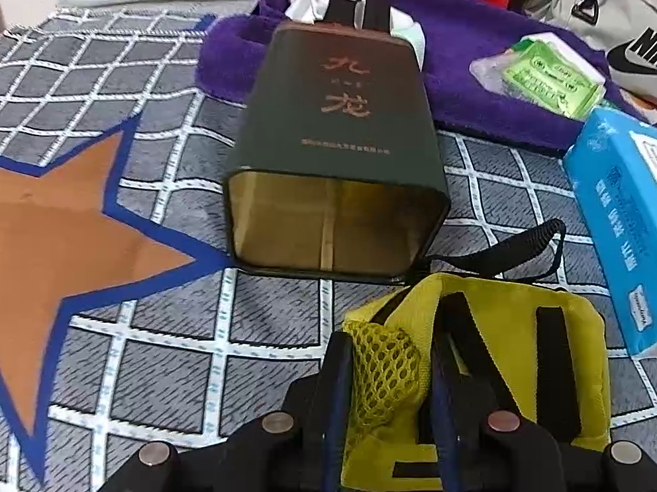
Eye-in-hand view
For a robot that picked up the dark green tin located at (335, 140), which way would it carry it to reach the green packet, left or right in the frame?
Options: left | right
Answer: right
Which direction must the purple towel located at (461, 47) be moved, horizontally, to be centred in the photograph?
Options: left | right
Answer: left
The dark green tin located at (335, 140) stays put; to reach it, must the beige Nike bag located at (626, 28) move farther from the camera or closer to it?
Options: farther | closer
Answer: closer
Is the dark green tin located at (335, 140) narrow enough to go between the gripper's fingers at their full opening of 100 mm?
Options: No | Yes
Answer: Yes
